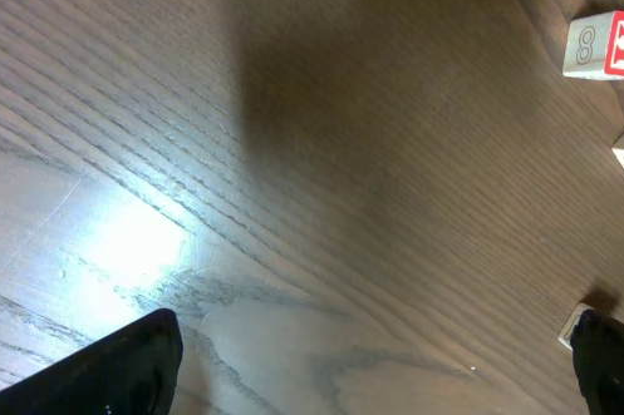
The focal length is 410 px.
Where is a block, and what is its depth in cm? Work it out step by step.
Position in the image: (612, 44)
Opposite edges: (609, 79), (615, 12)
Size in pixels = √((615 - 609)² + (79 - 12)²) = 67 px
Actual size ≈ 3.2 cm
Depth = focal length × actual size / size in pixels = 410 × 3.2 / 67 = 19.6 cm
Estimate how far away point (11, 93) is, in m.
0.165
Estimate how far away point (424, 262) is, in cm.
23.5
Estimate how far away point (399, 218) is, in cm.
22.4
